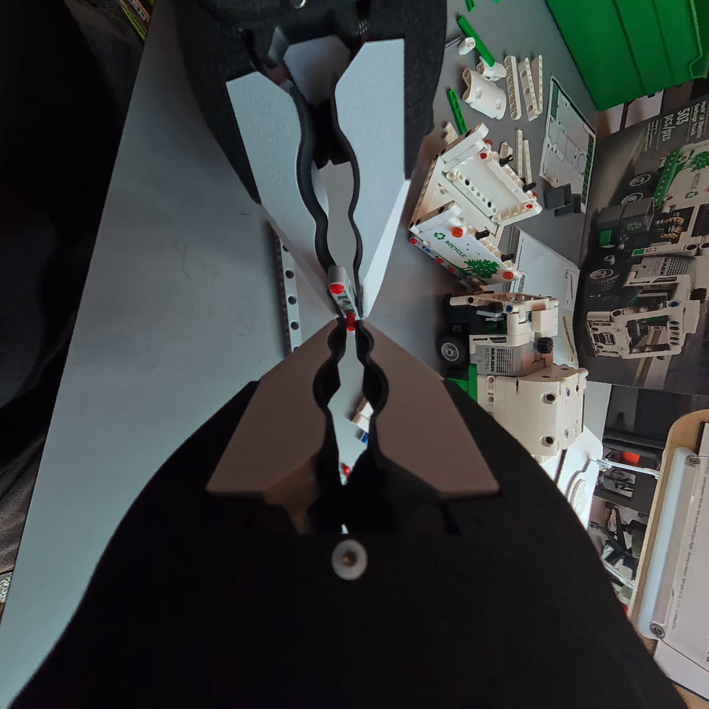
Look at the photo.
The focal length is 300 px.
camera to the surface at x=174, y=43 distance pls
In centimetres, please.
Roughly 15.0 cm.

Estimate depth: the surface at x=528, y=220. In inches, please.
Depth: 13.9 in.

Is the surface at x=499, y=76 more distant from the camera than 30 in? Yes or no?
No.

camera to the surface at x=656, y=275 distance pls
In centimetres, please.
Around 37.3 cm.

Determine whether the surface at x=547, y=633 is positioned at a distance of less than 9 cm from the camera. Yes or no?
Yes.

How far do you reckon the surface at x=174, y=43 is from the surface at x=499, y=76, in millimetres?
I get 293 mm.

